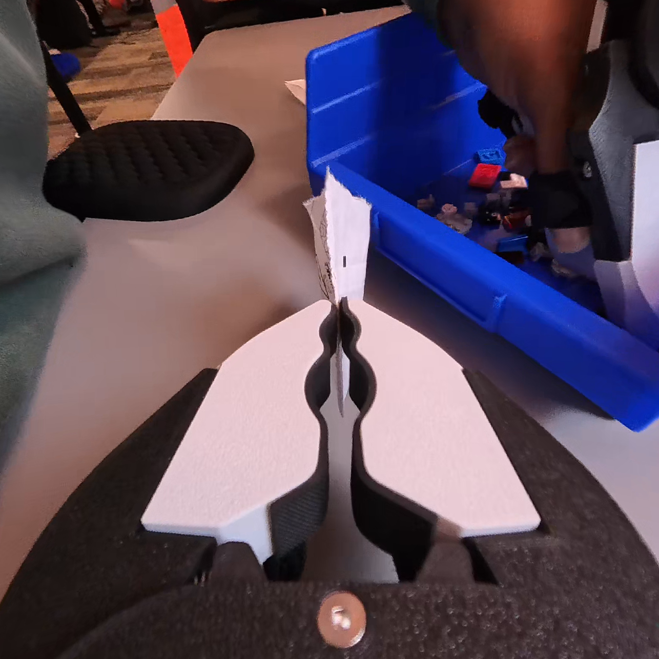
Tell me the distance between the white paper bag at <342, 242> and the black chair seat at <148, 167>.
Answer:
about 259 mm
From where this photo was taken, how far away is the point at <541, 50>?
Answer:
about 169 mm
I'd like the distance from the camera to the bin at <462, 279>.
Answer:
about 179 mm
